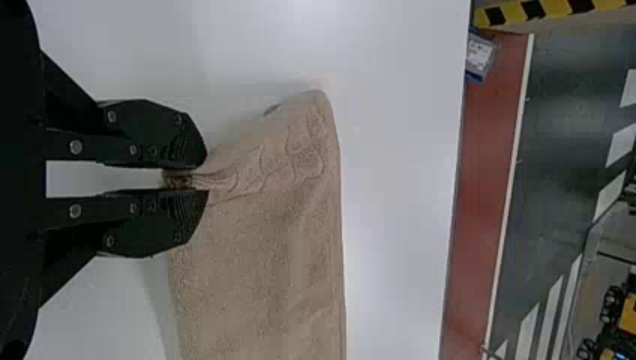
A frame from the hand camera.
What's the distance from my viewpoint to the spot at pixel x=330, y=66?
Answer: Approximately 29 cm.
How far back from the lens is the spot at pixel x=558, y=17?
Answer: Approximately 160 cm.
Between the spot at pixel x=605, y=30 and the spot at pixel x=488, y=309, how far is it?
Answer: Approximately 338 cm.
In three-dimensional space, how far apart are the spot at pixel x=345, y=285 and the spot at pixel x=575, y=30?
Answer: Approximately 389 cm.
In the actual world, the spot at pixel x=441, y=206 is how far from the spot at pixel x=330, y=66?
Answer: Approximately 27 cm.
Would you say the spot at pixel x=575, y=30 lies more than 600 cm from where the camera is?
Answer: Nope.
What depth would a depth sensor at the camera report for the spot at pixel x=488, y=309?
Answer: Approximately 305 cm.
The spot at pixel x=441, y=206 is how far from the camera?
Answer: Approximately 46 cm.
